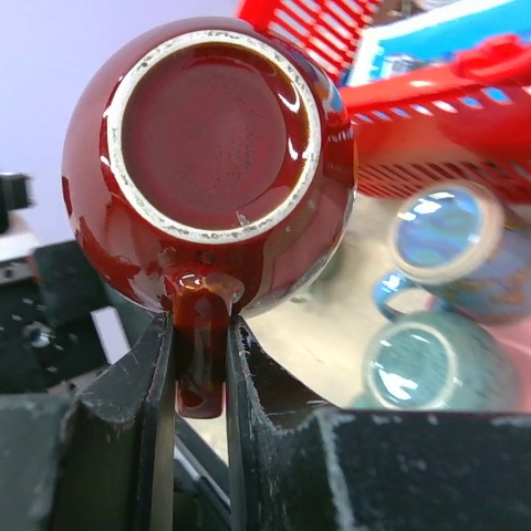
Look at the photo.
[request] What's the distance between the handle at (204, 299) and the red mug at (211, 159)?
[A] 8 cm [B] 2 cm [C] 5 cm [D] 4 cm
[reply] [D]
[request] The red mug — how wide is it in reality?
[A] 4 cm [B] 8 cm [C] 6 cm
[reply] [B]
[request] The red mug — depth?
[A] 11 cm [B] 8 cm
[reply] [A]
